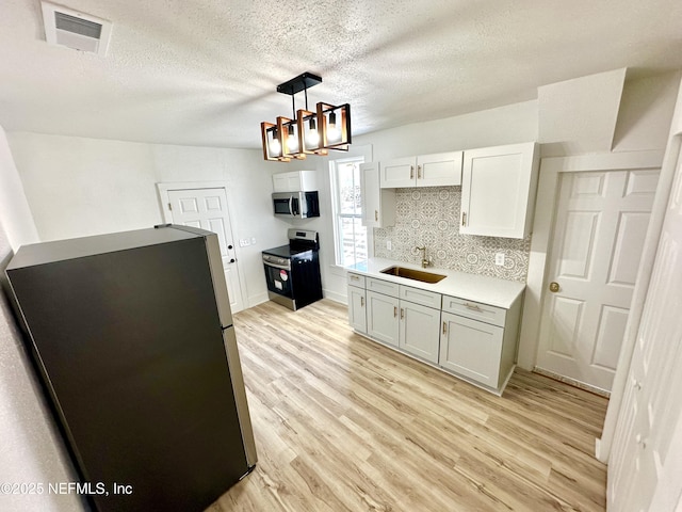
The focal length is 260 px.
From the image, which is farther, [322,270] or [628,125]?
[322,270]

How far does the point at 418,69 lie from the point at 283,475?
2.77 meters

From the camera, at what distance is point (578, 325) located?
235 centimetres

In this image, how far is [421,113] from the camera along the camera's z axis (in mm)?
2572

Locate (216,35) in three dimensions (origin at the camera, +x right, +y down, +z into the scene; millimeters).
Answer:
(-543, -963, 1142)

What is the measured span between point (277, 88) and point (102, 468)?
2237 millimetres

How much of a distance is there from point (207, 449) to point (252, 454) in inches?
14.8

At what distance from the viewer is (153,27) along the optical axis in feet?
3.47

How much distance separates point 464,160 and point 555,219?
0.95 meters

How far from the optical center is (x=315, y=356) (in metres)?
3.05

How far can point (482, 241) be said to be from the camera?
272 cm

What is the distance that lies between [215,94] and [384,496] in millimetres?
2860

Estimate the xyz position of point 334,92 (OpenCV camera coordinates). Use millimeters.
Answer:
(-51, -1196, 1907)

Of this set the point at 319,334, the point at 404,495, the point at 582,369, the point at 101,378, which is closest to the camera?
the point at 101,378

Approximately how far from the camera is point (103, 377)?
3.85 ft

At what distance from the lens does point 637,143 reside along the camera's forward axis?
1.89 m

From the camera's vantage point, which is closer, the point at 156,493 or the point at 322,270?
the point at 156,493

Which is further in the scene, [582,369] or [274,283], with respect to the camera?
[274,283]

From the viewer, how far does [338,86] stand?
1.81m

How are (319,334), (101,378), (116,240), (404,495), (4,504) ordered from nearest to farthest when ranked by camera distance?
(4,504) → (101,378) → (116,240) → (404,495) → (319,334)

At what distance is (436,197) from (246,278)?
3.23 meters

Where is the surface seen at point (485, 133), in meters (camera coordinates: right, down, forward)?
(1.40, -1.19, 2.54)

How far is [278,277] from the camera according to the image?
4359 mm
